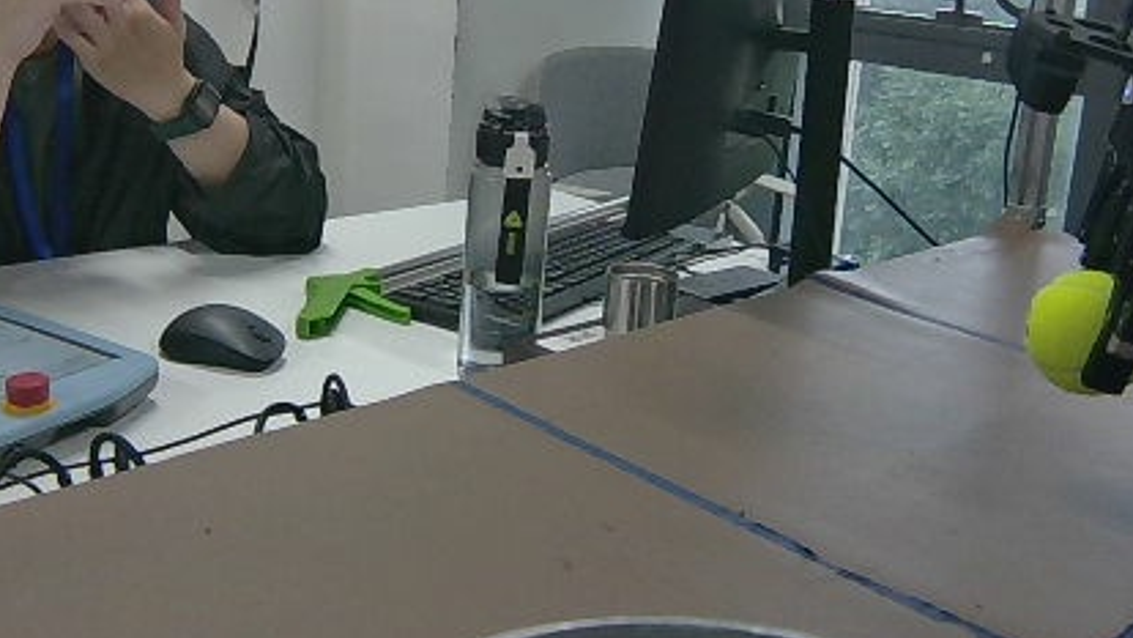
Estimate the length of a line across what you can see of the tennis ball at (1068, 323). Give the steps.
True span ≈ 6.1 cm
Endpoints: (1060, 388), (1075, 271)
Apparent span = √((1075 - 1060)² + (388 - 271)²) = 118 px
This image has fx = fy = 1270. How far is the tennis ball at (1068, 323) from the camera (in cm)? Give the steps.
Distance from the camera = focal length · true span / apparent span = 1270 · 6.1 / 118 = 65.7 cm
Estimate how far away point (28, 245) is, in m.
1.281
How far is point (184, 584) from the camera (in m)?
0.538
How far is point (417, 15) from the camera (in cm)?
251.1
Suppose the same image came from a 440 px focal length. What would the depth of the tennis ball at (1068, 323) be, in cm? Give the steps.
Distance from the camera = focal length · true span / apparent span = 440 · 6.1 / 118 = 22.7 cm
